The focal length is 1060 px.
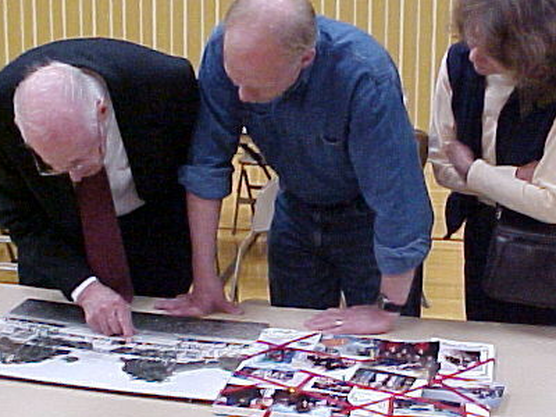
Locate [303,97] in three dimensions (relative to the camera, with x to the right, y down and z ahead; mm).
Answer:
(54, -234, 2234)

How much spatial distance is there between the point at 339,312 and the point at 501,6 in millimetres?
733

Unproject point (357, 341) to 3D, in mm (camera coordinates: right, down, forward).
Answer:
(161, 267, 2124)

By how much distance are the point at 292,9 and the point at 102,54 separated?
1.71ft

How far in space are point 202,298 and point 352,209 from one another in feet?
1.41

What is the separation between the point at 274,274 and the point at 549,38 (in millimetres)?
924

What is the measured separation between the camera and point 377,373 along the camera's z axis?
196 cm

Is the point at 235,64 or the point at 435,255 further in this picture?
the point at 435,255

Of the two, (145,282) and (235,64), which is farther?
(145,282)

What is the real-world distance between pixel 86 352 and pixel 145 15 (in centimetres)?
627

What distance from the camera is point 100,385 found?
1.92 m

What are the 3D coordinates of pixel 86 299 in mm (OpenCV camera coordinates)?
(-407, 194, 2256)

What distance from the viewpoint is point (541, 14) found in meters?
2.21

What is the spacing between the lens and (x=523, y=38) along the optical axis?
2.20 meters

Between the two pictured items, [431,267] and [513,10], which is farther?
[431,267]

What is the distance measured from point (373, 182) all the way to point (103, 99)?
61 centimetres

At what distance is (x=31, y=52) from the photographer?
7.65 feet

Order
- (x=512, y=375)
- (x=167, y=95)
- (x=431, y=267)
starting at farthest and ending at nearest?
(x=431, y=267)
(x=167, y=95)
(x=512, y=375)

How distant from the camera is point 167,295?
267cm

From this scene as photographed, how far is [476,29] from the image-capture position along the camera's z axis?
88.8 inches

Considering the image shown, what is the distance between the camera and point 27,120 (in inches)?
80.7

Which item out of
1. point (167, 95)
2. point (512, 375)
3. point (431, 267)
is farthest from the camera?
point (431, 267)

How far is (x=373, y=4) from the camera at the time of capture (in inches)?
303
